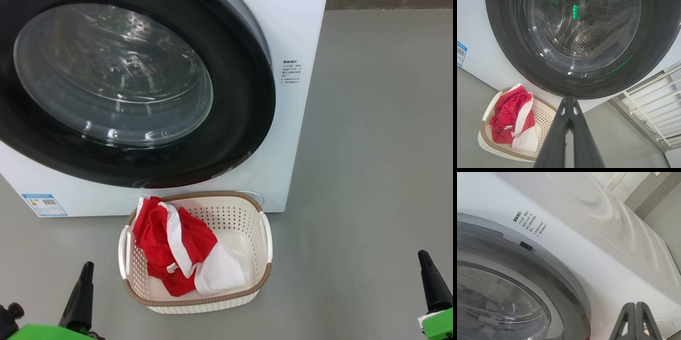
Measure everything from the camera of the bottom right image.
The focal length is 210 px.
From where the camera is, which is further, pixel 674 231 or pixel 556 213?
pixel 674 231

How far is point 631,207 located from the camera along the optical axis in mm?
1084

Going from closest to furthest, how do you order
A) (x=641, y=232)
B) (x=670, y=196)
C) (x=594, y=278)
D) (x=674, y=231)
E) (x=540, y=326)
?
(x=594, y=278) → (x=540, y=326) → (x=641, y=232) → (x=674, y=231) → (x=670, y=196)

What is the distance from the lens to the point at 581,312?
0.419m

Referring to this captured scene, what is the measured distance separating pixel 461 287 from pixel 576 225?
0.919 feet

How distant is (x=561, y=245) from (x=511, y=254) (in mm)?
82

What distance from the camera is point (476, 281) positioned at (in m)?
0.469

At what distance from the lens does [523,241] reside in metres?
0.392

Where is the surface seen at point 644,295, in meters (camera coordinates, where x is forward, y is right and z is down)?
(0.428, 0.164, 0.086)

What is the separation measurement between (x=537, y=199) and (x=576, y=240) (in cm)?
9.0

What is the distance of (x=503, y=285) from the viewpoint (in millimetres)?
465

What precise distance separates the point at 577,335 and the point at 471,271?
244mm

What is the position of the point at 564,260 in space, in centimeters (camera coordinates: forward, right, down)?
(40.1, -0.6, 0.8)

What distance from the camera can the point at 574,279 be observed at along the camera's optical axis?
416 millimetres

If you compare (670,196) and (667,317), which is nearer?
(667,317)

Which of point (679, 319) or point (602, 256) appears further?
point (679, 319)

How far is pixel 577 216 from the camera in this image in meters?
0.415

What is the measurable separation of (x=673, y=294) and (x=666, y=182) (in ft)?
2.329

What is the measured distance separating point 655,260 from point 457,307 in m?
0.492

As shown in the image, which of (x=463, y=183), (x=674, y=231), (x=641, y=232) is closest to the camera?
(x=463, y=183)

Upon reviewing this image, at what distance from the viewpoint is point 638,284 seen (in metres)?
0.413

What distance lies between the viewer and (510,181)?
0.356 metres

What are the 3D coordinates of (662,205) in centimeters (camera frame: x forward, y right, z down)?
(95.9, 45.6, -25.4)
